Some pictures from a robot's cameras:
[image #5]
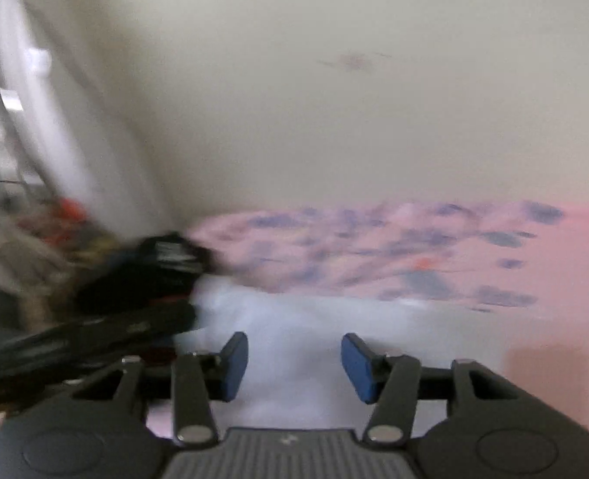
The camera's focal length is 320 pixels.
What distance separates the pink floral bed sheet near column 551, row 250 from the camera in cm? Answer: 27.2 centimetres
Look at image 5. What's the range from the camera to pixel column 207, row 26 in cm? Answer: 43.7 centimetres
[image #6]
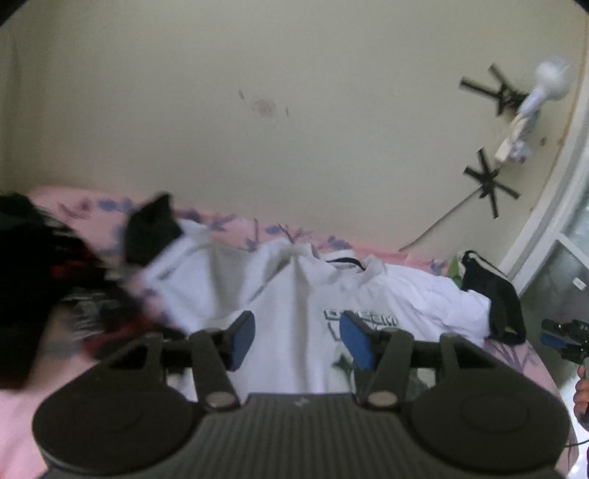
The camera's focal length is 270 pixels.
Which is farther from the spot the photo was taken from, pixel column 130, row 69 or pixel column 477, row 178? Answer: Pixel column 477, row 178
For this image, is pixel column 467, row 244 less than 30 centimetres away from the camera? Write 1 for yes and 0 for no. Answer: 0
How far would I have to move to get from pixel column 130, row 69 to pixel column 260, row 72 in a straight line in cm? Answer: 20.5 centimetres
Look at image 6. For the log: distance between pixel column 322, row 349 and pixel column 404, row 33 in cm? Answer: 50.7 centimetres
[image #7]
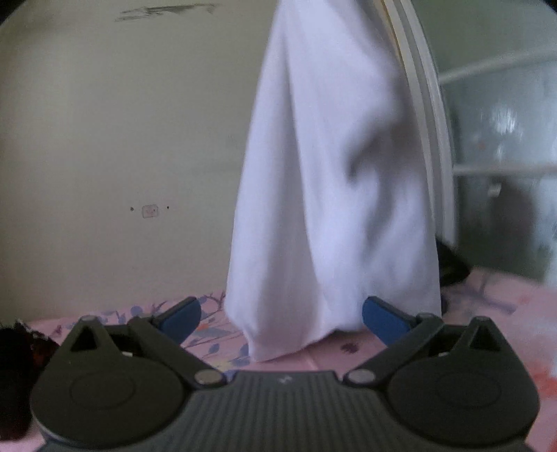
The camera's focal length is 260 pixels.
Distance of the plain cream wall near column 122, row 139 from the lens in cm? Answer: 39.7 centimetres
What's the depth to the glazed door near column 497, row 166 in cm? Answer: 48.6 centimetres
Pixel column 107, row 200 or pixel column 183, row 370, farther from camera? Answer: Pixel column 107, row 200
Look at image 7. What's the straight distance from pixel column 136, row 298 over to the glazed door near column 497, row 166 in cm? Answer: 90.9 centimetres
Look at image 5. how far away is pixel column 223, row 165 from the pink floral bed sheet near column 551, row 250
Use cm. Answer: 55.6 centimetres
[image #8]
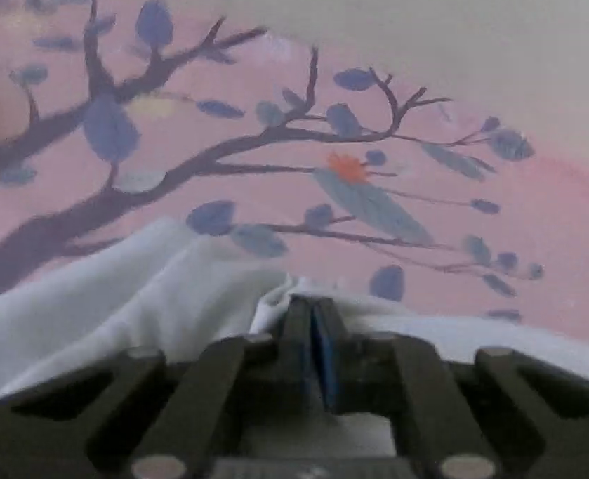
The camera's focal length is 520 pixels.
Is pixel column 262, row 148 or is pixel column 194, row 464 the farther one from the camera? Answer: Pixel column 262, row 148
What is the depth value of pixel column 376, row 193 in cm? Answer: 28.7 centimetres
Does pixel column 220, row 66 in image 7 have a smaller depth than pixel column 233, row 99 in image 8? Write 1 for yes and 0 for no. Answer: 0
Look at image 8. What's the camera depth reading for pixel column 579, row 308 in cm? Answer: 27.0 centimetres
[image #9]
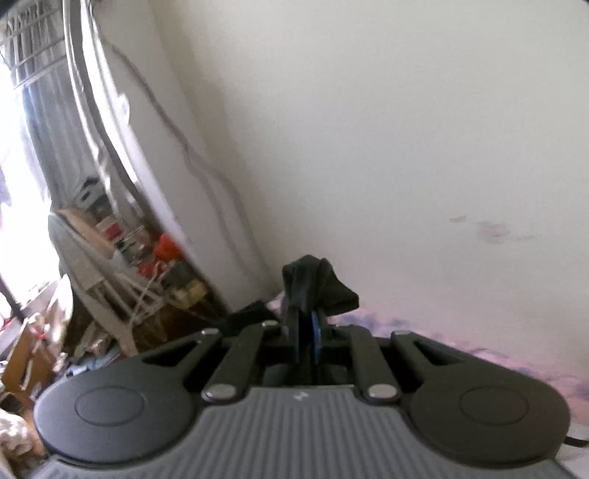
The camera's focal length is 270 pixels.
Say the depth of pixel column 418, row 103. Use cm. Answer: 21.7 centimetres
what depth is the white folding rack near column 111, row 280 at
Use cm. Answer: 56.7 centimetres
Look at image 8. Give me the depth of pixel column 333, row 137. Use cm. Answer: 32.1 centimetres
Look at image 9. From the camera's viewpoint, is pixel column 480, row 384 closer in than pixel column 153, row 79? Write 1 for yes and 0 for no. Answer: 1
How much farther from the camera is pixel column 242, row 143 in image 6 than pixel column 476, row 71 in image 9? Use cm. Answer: 24.5 centimetres
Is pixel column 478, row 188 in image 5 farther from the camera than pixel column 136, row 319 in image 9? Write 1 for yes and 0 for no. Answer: 0
